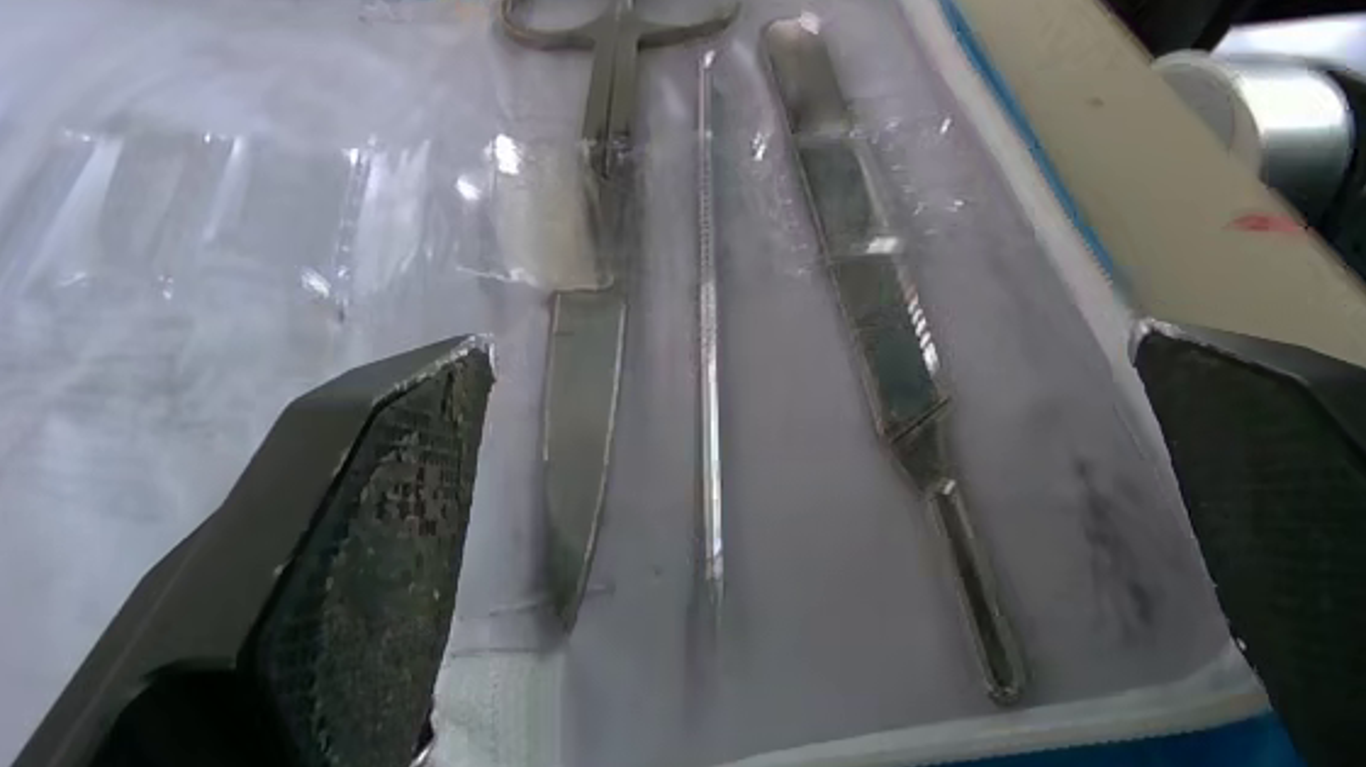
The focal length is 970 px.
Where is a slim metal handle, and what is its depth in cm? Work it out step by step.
Location: (997, 644)
Edges: (943, 478), (1014, 703)
Size in the image = √((1014 − 943)² + (703 − 478)²) = 236 px
True size ≈ 2.3 cm
Distance from the camera = focal length × true size ÷ size in the image = 970 × 2.3 ÷ 236 = 9.5 cm
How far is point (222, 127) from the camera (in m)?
0.16
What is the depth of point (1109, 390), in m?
0.11
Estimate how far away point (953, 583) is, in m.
0.10
